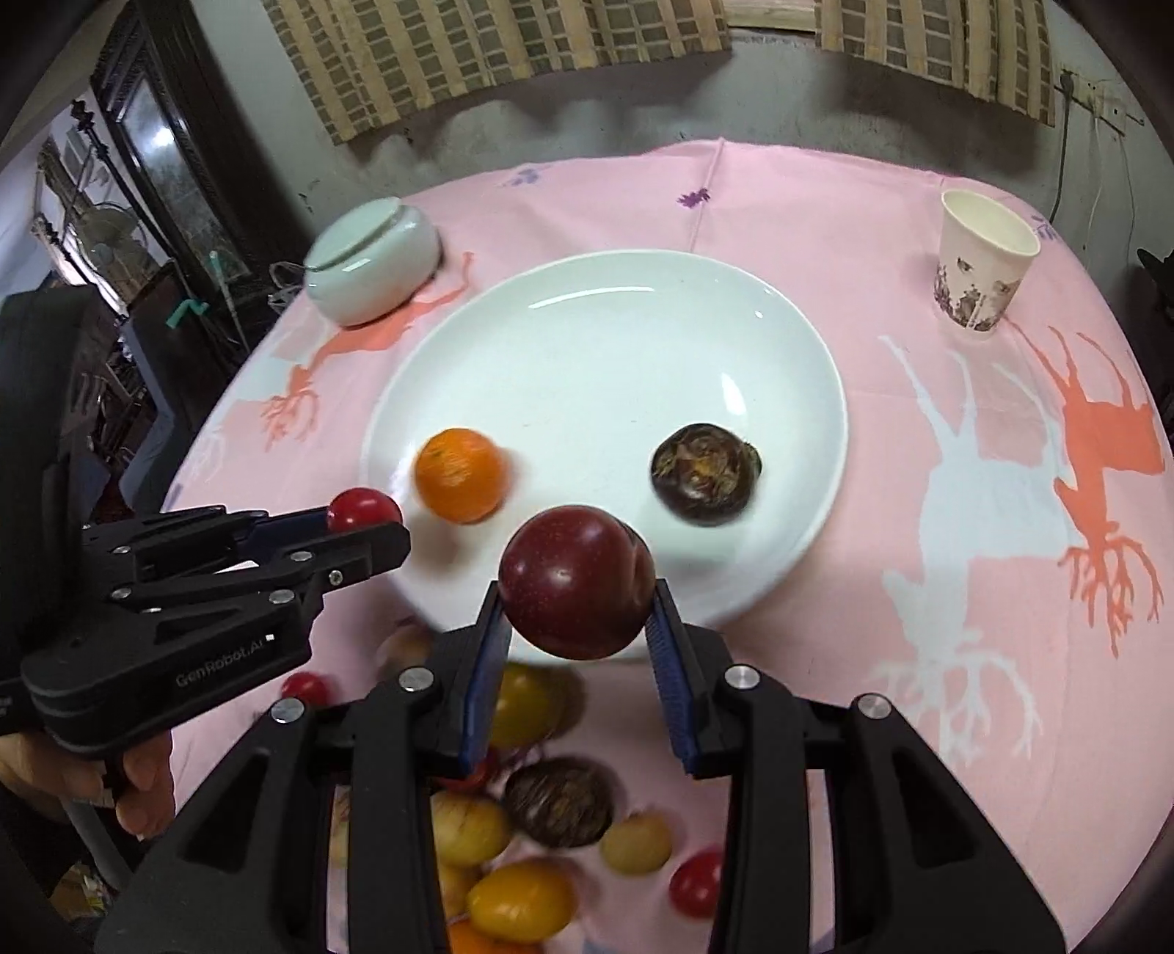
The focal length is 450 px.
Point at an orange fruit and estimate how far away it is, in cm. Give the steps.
Position in the image: (462, 475)
Edge pixels: (423, 447), (499, 504)
Apparent size = √((499 − 423)² + (504 − 447)²) = 95 px
Actual size ≈ 4.6 cm
Depth = focal length × actual size / apparent size = 450 × 4.6 / 95 = 21.8 cm
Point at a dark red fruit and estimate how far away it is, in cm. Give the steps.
Position in the image: (577, 577)
Edge pixels: (506, 547), (646, 617)
Apparent size = √((646 − 506)² + (617 − 547)²) = 157 px
Actual size ≈ 3.7 cm
Depth = focal length × actual size / apparent size = 450 × 3.7 / 157 = 10.6 cm
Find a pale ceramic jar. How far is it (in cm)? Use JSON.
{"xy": [365, 266], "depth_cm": 32.5}
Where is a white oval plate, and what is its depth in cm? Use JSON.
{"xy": [585, 359], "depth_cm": 26.7}
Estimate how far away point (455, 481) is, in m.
0.203
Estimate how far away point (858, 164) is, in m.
0.316
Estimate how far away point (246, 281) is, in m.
1.053
